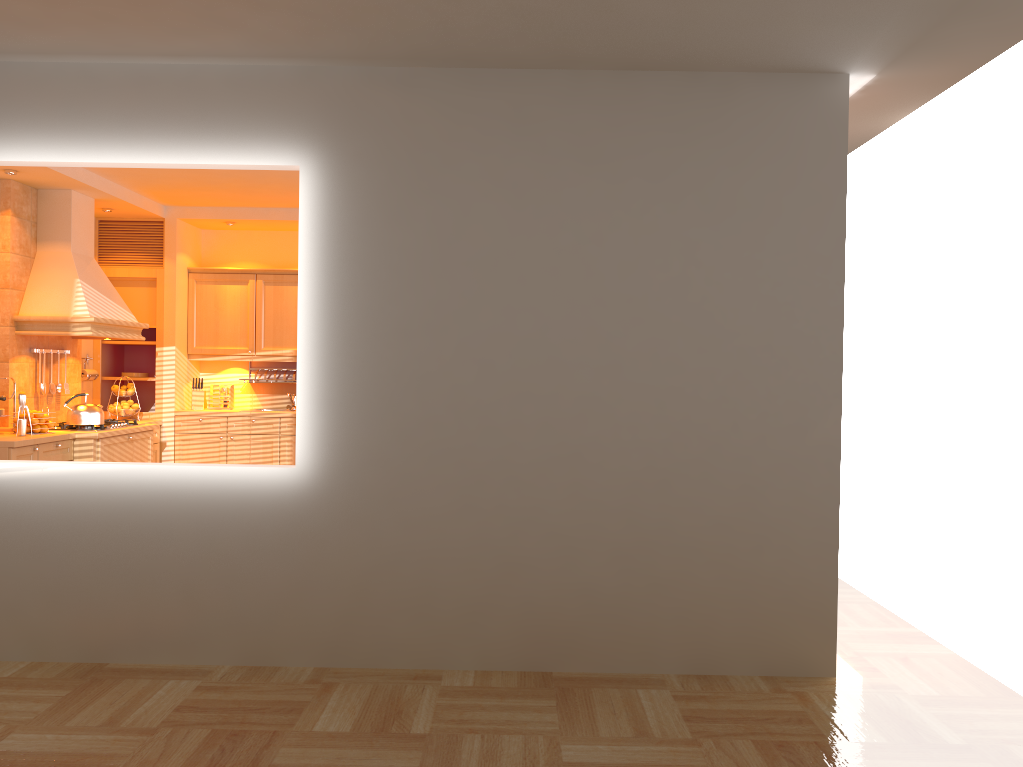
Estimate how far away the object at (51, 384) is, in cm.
651.6
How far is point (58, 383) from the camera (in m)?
6.592
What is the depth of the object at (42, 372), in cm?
635.6
